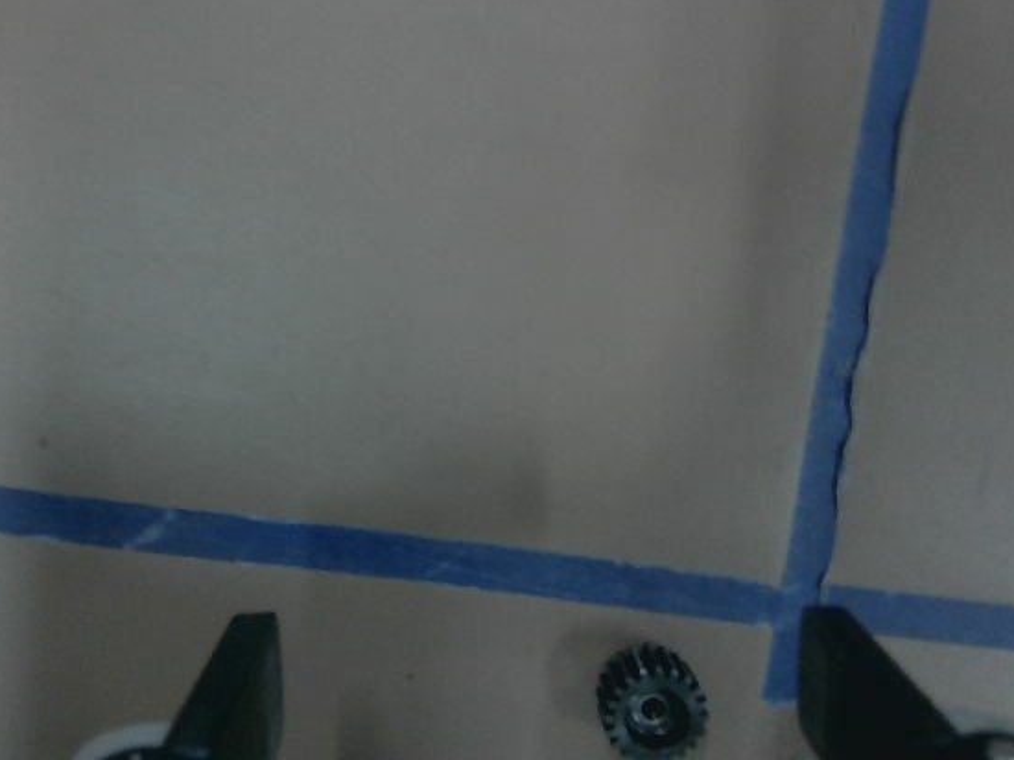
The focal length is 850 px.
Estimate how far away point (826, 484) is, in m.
0.176
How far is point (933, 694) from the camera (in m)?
0.179
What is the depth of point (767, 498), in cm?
17.6
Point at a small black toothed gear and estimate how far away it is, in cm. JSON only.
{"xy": [653, 705], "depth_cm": 17.5}
